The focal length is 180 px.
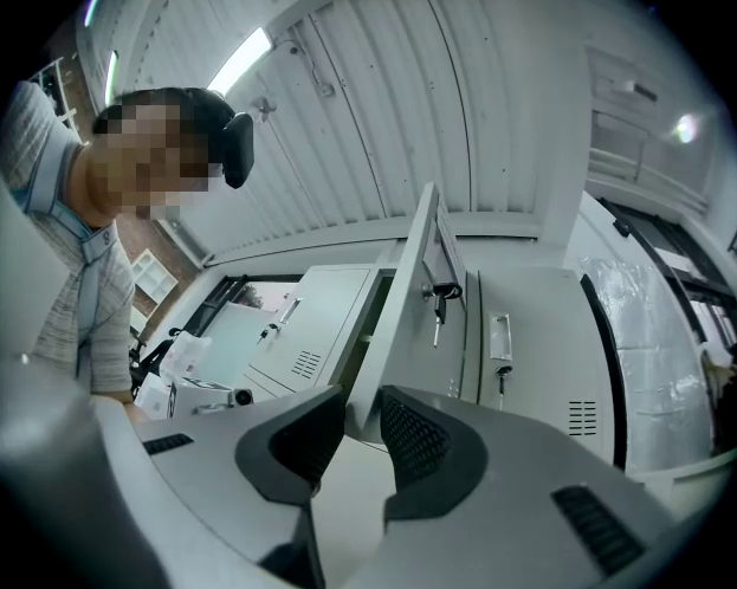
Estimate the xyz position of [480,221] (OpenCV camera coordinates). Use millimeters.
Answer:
(849, -555, 1184)

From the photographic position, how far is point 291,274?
7.551ft

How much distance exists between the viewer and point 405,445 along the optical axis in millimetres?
79

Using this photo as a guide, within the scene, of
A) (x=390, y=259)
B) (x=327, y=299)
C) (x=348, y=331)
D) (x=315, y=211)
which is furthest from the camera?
(x=315, y=211)

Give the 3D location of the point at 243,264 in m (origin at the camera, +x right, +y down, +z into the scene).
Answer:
(-2.005, -0.497, 2.509)

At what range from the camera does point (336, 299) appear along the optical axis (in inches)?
20.09

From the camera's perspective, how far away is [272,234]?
81.86 inches

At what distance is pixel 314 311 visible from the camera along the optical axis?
0.508 metres

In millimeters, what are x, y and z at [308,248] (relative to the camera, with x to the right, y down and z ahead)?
(-643, -489, 1831)

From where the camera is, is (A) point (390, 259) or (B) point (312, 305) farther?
(A) point (390, 259)

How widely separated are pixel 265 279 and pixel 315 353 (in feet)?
8.383

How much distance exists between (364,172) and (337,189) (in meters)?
0.302

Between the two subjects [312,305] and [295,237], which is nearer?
[312,305]

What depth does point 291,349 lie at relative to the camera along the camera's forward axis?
1.453 feet

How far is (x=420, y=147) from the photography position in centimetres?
101.8

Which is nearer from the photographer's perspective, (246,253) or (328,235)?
(328,235)

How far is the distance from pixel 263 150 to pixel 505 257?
2168mm

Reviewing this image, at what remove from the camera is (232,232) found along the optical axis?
2247 mm

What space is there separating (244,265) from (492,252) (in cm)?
319.9

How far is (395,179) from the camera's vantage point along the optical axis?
125.4cm

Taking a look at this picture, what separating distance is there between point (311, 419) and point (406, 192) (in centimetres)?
155.0

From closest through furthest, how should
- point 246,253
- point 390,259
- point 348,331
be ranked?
point 348,331 < point 390,259 < point 246,253

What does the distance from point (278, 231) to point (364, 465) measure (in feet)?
7.666
